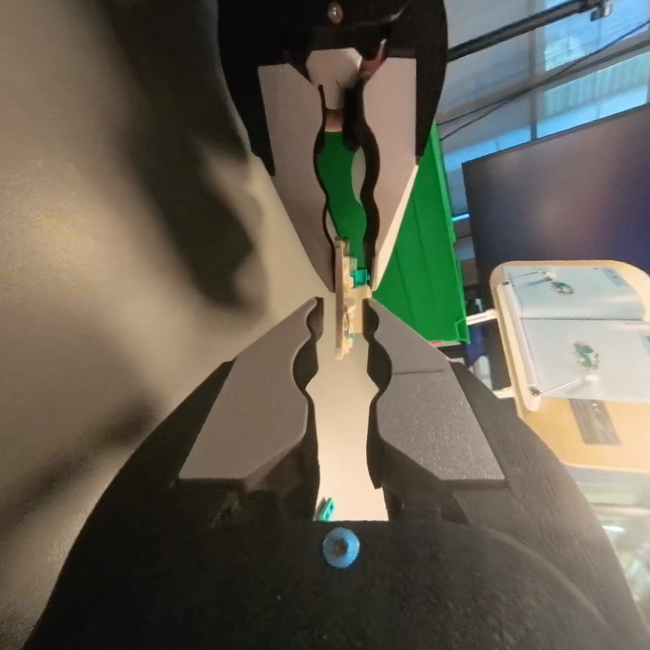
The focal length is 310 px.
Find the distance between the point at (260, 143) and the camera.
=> Approx. 141 millimetres
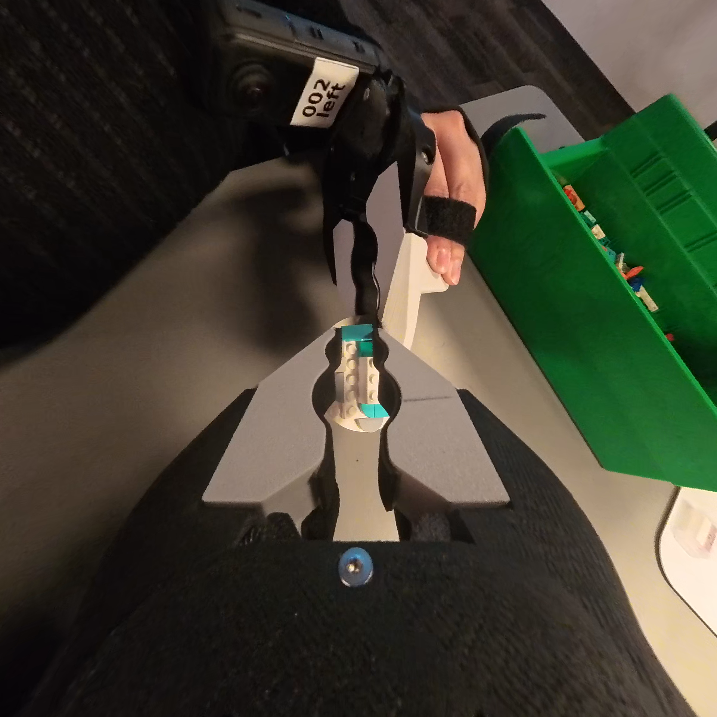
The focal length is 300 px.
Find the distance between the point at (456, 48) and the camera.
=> Approx. 1673 millimetres
